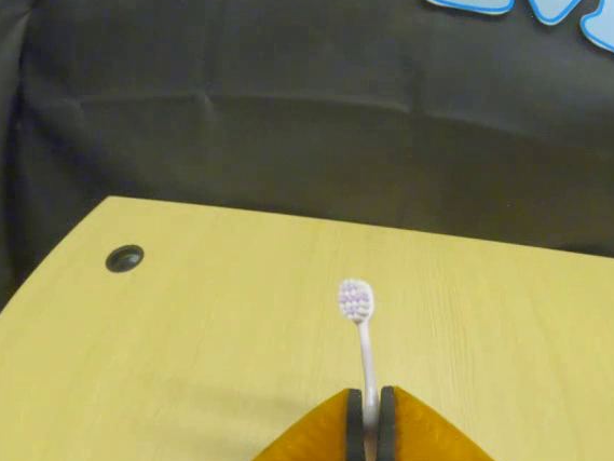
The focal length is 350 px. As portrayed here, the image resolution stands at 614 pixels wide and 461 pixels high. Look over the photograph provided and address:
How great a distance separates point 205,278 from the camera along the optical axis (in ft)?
1.350

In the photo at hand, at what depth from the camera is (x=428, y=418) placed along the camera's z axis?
4.10 inches

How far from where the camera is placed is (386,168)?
0.499 meters

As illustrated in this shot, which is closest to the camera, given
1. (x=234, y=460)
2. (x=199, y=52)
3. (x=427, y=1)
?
(x=234, y=460)

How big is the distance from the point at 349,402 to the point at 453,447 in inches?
2.00

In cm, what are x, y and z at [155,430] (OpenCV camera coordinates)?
(-14.4, 19.5, 23.5)

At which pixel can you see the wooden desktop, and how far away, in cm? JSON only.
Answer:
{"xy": [155, 361], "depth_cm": 30.2}

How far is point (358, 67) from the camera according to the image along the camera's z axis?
422 mm

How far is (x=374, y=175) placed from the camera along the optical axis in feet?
1.677

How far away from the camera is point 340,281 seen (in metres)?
0.416

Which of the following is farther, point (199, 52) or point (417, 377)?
point (199, 52)

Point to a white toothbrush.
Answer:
(362, 328)

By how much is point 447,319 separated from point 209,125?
0.492 meters

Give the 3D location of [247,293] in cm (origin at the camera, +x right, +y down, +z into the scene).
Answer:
(-7.1, 8.2, 39.3)

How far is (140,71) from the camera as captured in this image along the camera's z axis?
0.511 metres

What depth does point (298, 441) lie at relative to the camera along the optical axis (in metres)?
0.096

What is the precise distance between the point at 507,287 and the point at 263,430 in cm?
36.9

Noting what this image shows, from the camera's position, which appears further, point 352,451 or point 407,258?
point 407,258

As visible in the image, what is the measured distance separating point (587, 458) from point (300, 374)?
1.052ft
